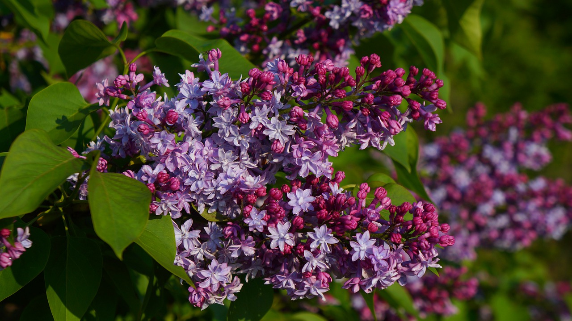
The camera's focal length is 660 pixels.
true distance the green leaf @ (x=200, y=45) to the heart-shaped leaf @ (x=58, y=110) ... 0.085 m.
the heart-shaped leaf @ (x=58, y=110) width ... 0.037 m.
